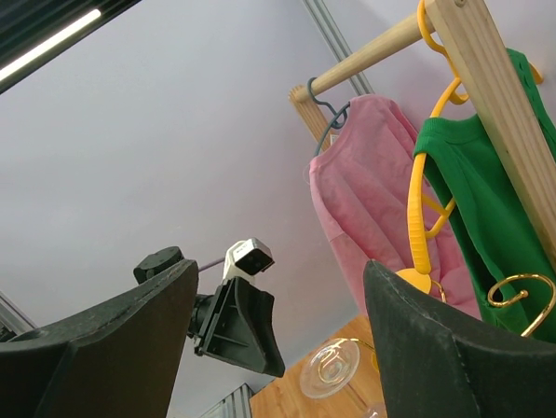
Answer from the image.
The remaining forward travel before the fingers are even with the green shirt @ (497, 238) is 152 mm.
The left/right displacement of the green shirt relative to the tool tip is 221 mm to the right.
